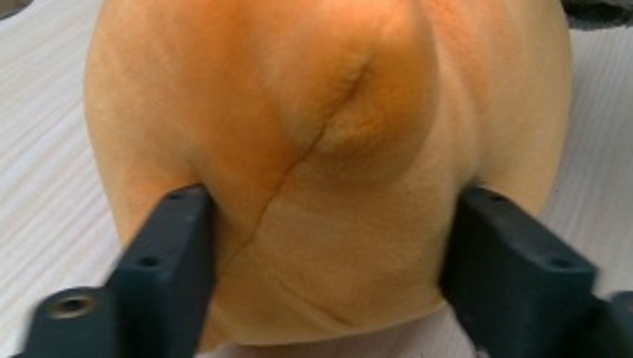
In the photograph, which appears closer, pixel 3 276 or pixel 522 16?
pixel 522 16

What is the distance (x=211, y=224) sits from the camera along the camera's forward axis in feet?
0.30

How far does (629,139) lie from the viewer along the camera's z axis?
198 mm

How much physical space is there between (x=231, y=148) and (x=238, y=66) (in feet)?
0.05

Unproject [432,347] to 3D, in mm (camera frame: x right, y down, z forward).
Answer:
(35, 52, 148)

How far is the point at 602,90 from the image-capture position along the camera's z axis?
21.8 centimetres

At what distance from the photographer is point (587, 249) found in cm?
16.7

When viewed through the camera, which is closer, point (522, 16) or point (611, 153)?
point (522, 16)

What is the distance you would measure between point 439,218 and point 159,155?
5.4cm

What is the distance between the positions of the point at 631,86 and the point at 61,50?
0.30m

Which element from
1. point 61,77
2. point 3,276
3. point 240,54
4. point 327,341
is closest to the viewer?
point 240,54

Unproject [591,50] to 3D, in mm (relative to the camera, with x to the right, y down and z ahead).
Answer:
(129, -60, 237)

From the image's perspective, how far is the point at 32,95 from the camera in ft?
0.84

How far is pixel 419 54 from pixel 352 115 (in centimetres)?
1.3

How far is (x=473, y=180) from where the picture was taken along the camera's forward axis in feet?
0.31

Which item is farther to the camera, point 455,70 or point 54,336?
point 455,70

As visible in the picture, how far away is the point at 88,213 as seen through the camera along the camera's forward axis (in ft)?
0.64

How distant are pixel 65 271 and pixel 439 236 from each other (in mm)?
148

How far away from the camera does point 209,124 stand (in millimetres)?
86

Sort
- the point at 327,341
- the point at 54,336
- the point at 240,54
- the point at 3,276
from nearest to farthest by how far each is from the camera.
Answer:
1. the point at 54,336
2. the point at 240,54
3. the point at 327,341
4. the point at 3,276

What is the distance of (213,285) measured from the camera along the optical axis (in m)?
0.09

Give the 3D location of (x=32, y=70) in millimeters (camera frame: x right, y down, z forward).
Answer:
(-165, -63, 273)

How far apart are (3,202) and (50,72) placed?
0.10m
